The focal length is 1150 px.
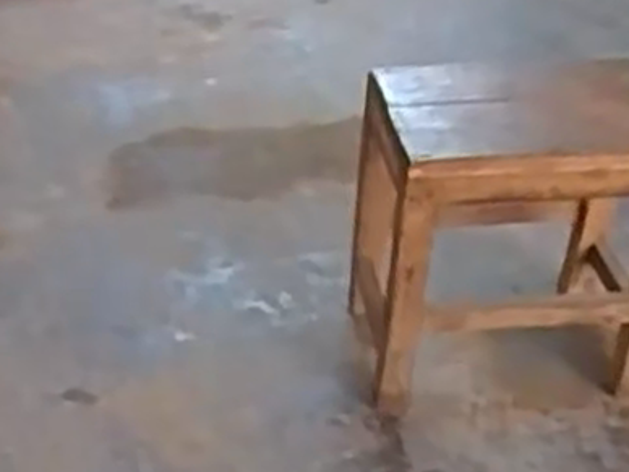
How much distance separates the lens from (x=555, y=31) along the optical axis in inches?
74.66

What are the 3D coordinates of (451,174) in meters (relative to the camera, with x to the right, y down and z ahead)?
(0.116, -0.052, 0.991)

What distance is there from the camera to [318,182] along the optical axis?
146.4cm

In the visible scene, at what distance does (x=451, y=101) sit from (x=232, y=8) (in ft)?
3.007

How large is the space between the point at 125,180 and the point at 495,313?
0.570 m

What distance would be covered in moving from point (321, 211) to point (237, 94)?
325mm

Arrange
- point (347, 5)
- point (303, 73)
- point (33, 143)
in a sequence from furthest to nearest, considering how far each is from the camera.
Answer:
point (347, 5)
point (303, 73)
point (33, 143)

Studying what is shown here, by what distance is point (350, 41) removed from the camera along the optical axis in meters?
1.822

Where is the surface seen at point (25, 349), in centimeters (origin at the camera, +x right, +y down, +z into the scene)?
(-31.4, 12.3, 122.5)

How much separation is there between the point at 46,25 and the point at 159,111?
332 mm

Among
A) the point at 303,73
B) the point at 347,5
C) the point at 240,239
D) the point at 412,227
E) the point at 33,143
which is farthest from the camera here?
the point at 347,5

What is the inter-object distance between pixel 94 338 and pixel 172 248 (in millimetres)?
160

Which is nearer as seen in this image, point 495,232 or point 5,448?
point 5,448

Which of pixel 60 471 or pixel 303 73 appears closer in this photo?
pixel 60 471

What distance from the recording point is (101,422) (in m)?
1.108

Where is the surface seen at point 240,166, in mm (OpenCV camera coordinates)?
(-97, -91, 1503)

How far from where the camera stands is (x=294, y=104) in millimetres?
1630

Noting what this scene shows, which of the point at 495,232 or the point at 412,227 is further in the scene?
the point at 495,232

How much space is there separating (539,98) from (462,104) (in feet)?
0.226

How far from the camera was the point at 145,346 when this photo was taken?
1234 mm

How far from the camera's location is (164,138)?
5.059 feet

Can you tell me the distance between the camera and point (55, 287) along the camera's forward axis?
1287 mm

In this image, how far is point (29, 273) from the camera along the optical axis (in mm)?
1302
